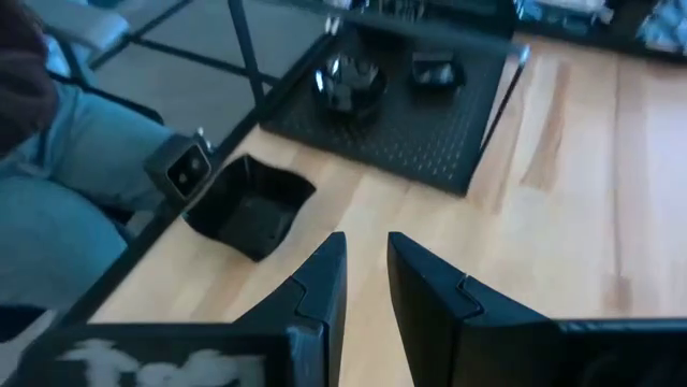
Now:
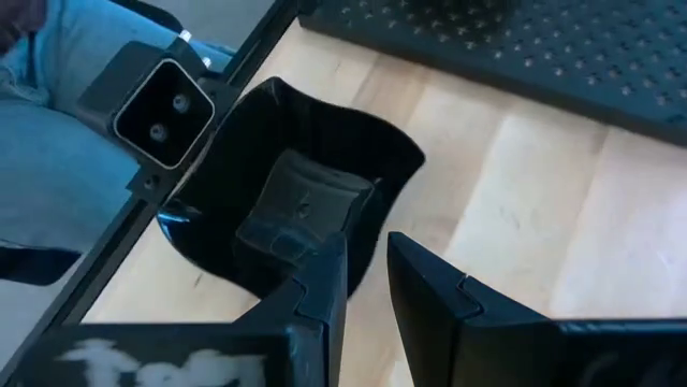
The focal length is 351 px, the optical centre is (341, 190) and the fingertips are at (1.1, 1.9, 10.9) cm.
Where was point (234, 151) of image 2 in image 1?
[222, 188]
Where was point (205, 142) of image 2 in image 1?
[204, 185]
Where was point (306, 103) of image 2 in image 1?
[262, 168]
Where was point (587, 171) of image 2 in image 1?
[400, 201]
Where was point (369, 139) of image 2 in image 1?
[293, 184]
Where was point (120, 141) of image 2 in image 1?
[166, 181]
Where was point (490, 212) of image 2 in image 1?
[352, 222]
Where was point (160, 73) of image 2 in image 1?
[189, 150]
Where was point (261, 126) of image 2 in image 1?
[236, 177]
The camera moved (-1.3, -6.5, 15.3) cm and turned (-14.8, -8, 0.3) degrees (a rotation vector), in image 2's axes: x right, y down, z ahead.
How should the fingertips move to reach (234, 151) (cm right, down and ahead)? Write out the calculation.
Match in image 1: (222, 188)
Lens distortion: small
Without the rotation = (222, 188) rotated by (14.8, 8, -0.3) degrees = (271, 97)
Parallax in y = 97 - 151 = -54 px
Pixels from centre = 97 - 190 = -93 px
Depth = (focal length * move down - pixels from centre * move ahead) / parallax = (351 * (-6.5) - (-93) * 15.3) / (-54) = (-2281.5 - (-1422.9)) / (-54) = -858.6 / (-54) = 15.9 cm
Right of the camera = (x - centre x) * depth / focal length = (234 - 341) * 15.9 / 351 = -4.8 cm
Down from the camera = (y - centre y) * depth / focal length = (151 - 190) * 15.9 / 351 = -1.8 cm
From the fingertips = (right, down, depth) - fingertips = (-4.8, -1.8, 15.9) - (1.1, 1.9, 10.9) = (-5.9, -3.7, 5.0) cm
Between the fingers? no
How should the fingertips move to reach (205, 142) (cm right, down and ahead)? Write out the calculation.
Match in image 1: (204, 185)
Lens distortion: small
Without the rotation = (204, 185) rotated by (14.8, 8, -0.3) degrees = (254, 95)
Parallax in x = 254 - 205 = 49 px
Pixels from centre = 254 - 341 = -87 px
Depth = (focal length * move right - pixels from centre * move ahead) / parallax = (351 * (-1.3) - (-87) * 15.3) / 49 = (-456.3 - (-1331.1)) / 49 = 874.8 / 49 = 17.9 cm
Right of the camera = (x - centre x) * depth / focal length = (205 - 341) * 17.9 / 351 = -6.9 cm
Down from the camera = (y - centre y) * depth / focal length = (142 - 190) * 17.9 / 351 = -2.4 cm
From the fingertips = (right, down, depth) - fingertips = (-6.9, -2.4, 17.9) - (1.1, 1.9, 10.9) = (-8.0, -4.3, 7.0) cm
Between the fingers? no
